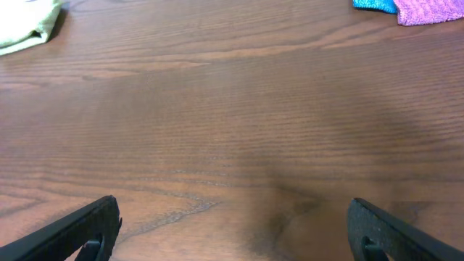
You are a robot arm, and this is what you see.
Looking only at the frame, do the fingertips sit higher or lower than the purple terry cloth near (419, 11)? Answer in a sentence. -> The fingertips are lower in the frame.
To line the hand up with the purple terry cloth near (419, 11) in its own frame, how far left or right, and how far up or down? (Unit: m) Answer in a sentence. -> It's 0.212 meters right and 0.083 meters up in the gripper's frame.
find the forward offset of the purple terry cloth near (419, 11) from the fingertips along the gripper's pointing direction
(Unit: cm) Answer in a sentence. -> The purple terry cloth near (419, 11) lies ahead of the gripper tips, along the gripper axis, by 22.4 centimeters.
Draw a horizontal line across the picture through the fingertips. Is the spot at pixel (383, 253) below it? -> Yes.
